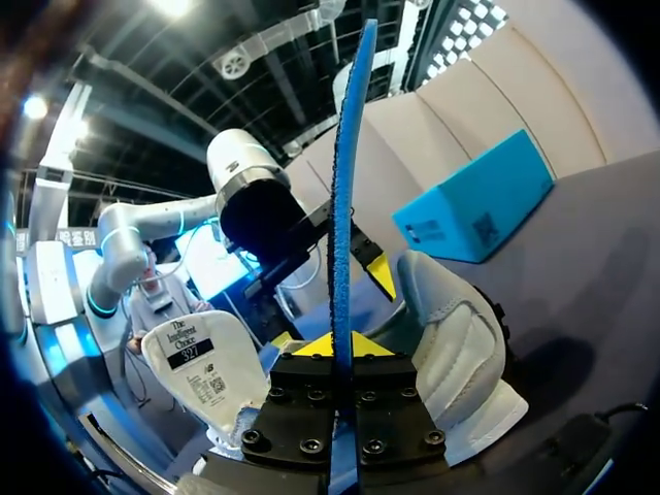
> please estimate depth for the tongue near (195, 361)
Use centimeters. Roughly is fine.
11 centimeters
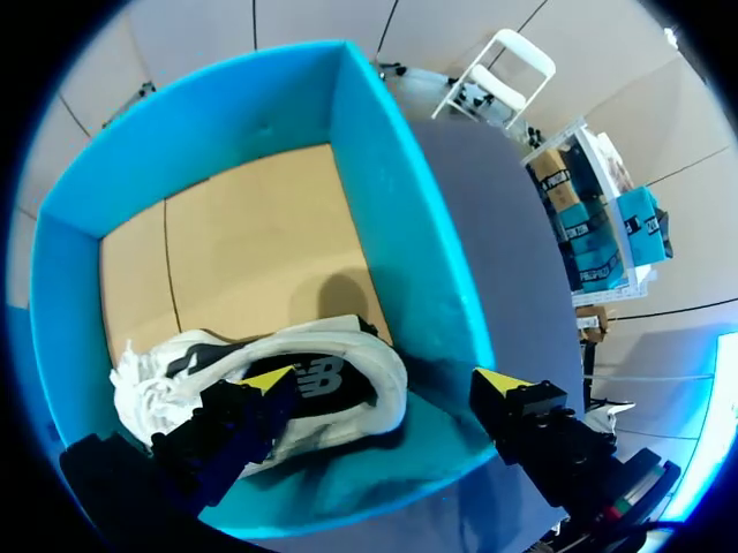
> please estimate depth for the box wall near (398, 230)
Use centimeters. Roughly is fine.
15 centimeters
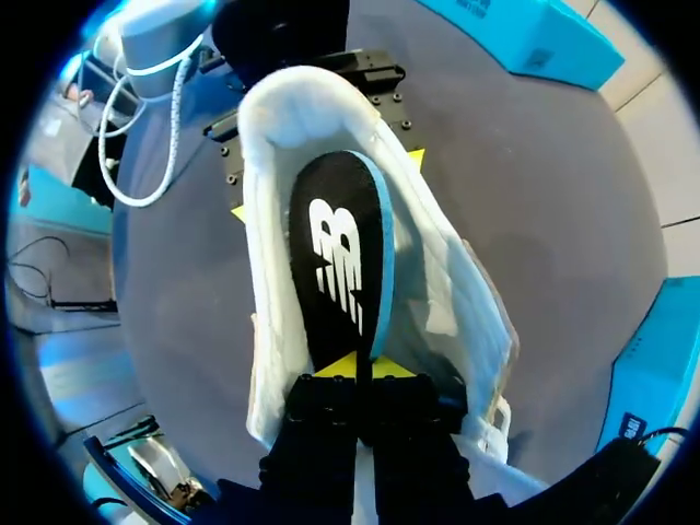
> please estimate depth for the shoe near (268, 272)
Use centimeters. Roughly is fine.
9 centimeters
